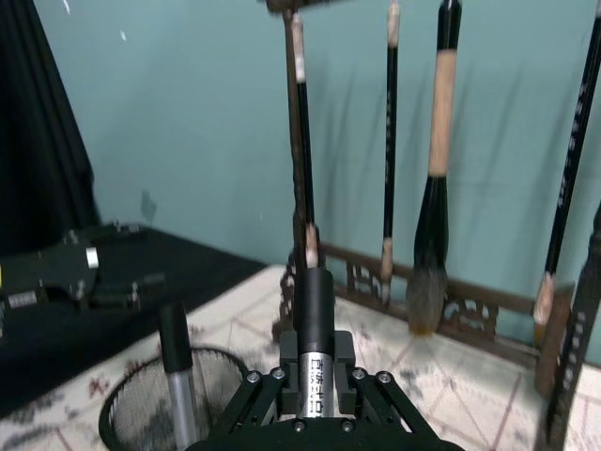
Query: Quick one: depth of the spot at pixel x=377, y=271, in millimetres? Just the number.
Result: 360
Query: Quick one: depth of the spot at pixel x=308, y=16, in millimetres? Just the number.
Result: 416
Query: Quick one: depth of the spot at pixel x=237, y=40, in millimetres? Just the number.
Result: 491
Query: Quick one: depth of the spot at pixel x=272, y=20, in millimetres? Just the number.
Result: 450
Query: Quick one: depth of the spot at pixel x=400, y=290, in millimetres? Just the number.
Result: 418
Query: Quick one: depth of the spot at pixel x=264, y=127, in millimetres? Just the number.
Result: 516
